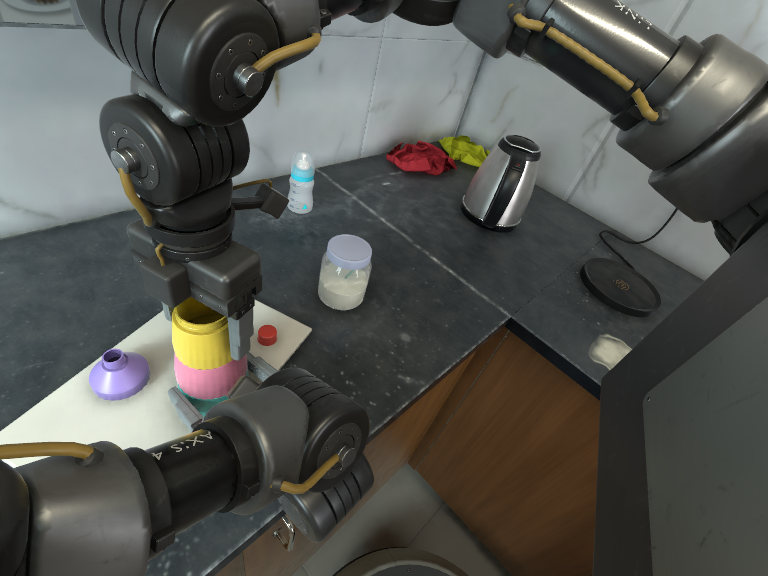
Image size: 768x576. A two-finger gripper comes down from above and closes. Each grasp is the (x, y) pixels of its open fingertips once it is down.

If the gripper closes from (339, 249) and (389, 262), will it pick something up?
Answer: No

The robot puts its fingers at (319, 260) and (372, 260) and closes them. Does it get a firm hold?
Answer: Yes

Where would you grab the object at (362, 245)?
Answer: [[320, 256], [374, 268]]

